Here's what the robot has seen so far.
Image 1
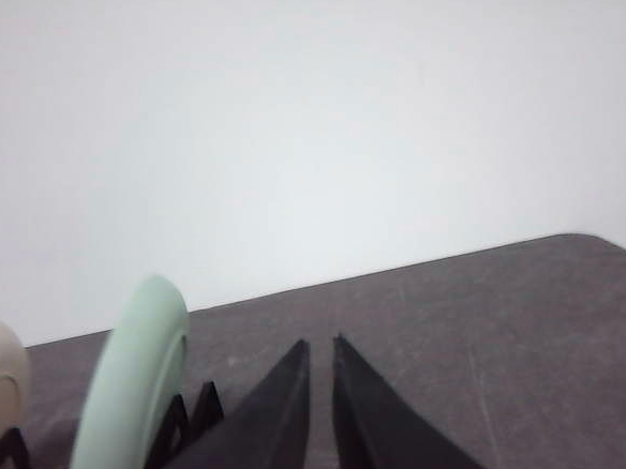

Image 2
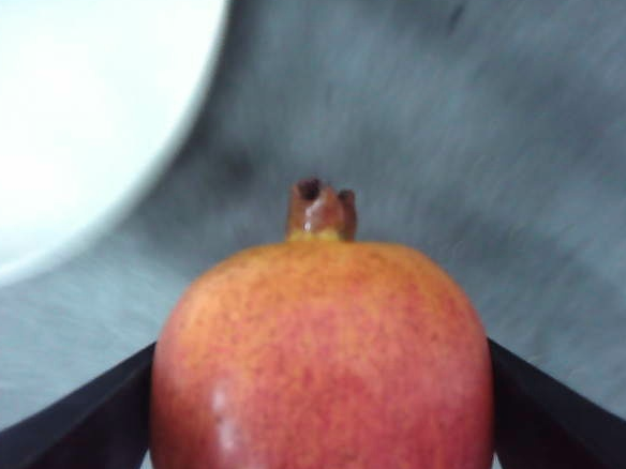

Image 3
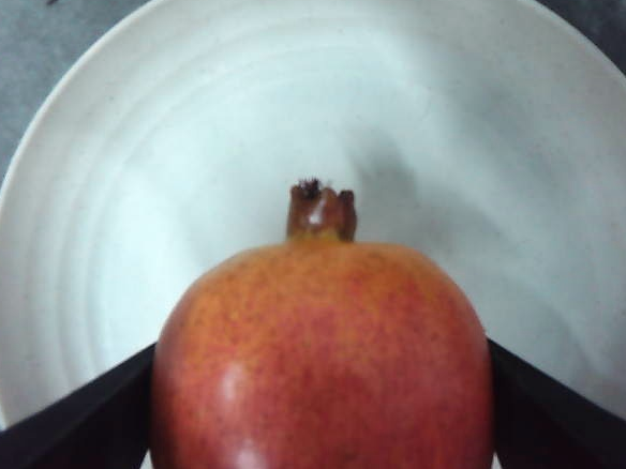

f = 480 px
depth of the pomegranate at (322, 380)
8.1 cm.
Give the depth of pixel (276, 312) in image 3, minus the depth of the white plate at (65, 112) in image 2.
-7.5 cm.
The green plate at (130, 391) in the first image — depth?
28.1 cm.
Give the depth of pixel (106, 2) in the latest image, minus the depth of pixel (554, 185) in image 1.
-57.8 cm.
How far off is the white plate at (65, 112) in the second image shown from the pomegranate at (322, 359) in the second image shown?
13.1 cm.
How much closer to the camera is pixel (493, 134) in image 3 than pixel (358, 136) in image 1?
56.6 cm.
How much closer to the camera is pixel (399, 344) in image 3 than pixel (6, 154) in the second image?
7.9 cm.
